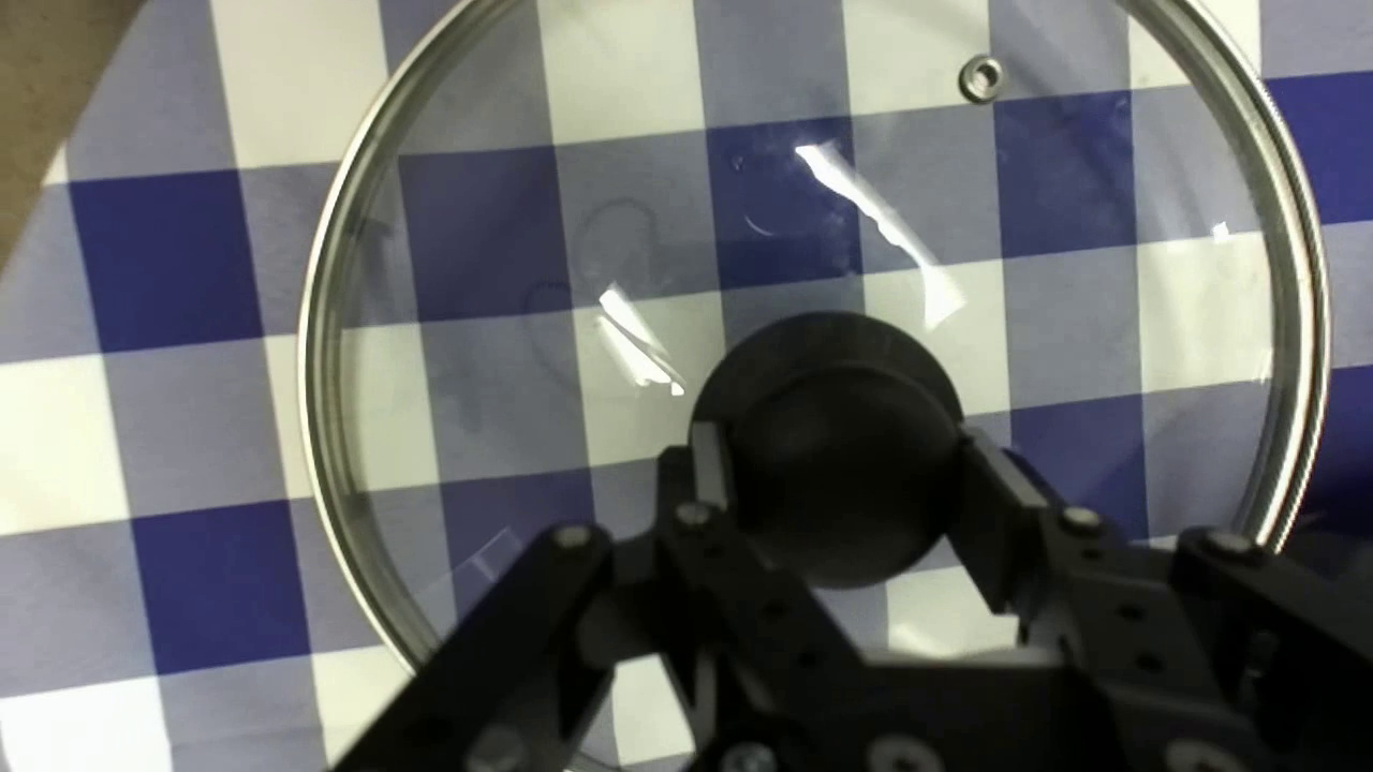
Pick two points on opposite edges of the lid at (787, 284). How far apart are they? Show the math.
Real size ≈ 24.4 cm
Edges: (303, 352), (1310, 212)
Size in pixels = sqrt((1310 - 303)^2 + (352 - 212)^2) = 1017 px
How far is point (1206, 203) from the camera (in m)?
0.228
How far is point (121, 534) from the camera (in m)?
0.213
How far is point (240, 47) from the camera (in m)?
0.202
